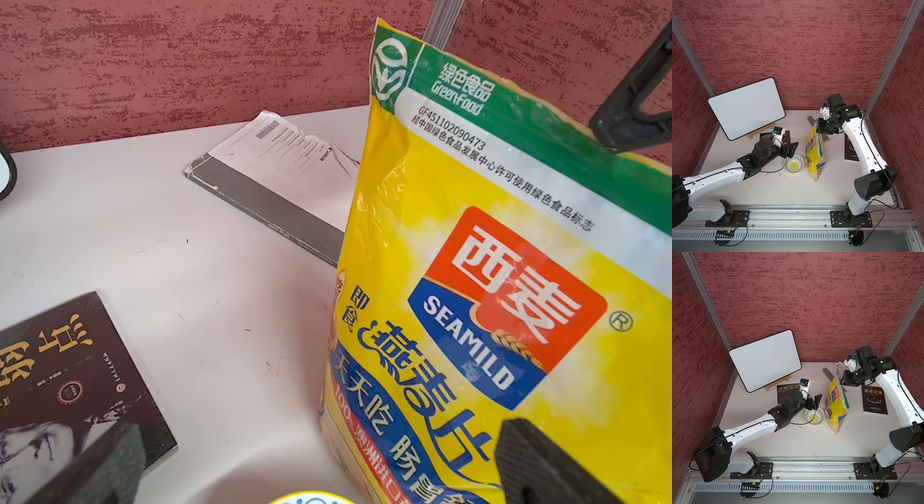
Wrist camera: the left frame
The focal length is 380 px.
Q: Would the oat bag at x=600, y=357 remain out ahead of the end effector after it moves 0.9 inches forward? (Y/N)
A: Y
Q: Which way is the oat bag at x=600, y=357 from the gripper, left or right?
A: right
